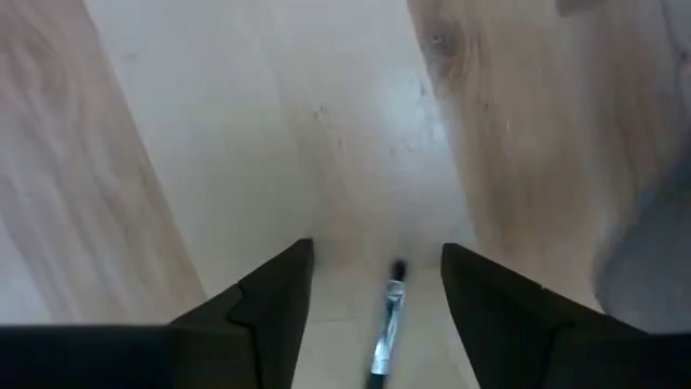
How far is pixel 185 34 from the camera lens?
0.273ft

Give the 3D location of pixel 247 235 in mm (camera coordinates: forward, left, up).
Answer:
(92, 26, -10)

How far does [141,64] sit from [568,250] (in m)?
0.12

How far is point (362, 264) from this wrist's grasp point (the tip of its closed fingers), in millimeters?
14

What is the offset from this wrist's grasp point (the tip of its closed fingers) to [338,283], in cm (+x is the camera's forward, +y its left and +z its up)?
(-1.3, 1.3, -0.6)

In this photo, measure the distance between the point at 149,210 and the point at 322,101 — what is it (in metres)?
0.05

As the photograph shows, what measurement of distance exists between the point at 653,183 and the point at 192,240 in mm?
129

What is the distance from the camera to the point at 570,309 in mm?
65

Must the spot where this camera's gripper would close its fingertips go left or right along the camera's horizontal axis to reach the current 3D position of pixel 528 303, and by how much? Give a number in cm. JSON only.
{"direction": "right", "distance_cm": 2.4}

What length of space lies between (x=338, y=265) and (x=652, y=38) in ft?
0.34

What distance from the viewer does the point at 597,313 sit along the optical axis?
0.06 m

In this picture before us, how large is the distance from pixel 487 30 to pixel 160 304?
0.367 feet

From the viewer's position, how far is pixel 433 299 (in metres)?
0.10

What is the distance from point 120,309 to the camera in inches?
3.65

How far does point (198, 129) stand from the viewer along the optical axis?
87mm

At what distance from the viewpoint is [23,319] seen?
9.1cm

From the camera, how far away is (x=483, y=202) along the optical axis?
9.6 cm

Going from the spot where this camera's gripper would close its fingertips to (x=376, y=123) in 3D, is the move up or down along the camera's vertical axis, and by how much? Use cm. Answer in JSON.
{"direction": "up", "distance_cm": 3.7}

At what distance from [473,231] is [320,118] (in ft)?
0.17

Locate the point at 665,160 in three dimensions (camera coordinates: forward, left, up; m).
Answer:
(0.098, -0.090, 0.010)

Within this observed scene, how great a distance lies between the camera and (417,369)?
4.05 inches

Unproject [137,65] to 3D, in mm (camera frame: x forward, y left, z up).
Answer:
(83, 50, 32)
